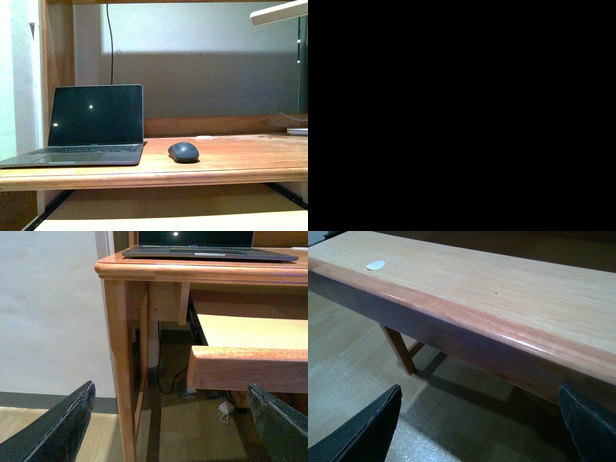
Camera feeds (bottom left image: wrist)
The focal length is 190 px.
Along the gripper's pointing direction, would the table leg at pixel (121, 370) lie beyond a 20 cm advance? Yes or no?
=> yes
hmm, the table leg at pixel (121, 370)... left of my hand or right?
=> left
